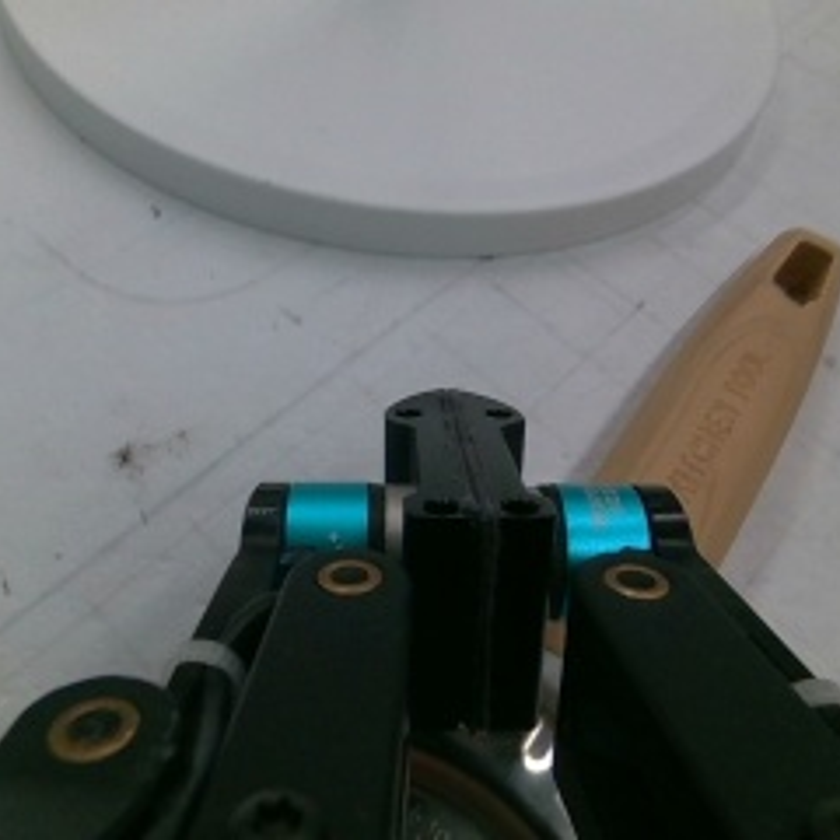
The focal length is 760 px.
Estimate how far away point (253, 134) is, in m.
0.158
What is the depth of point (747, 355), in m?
0.134
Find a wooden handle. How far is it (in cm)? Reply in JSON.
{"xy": [705, 428], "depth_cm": 12.3}
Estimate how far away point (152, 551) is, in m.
0.120
